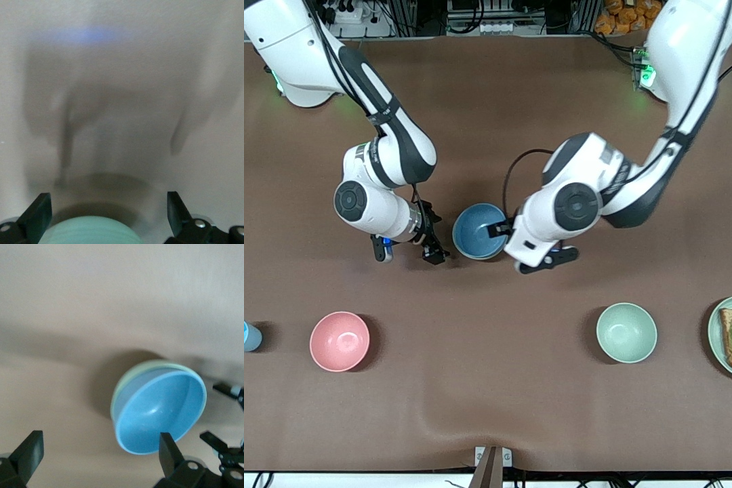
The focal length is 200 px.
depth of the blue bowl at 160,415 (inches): 12.6
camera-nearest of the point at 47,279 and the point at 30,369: point at 47,279
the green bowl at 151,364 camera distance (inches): 10.1
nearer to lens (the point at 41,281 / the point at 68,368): point at 41,281
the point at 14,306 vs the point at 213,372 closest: point at 14,306
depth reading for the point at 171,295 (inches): 10.3
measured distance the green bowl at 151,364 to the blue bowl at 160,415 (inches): 4.1
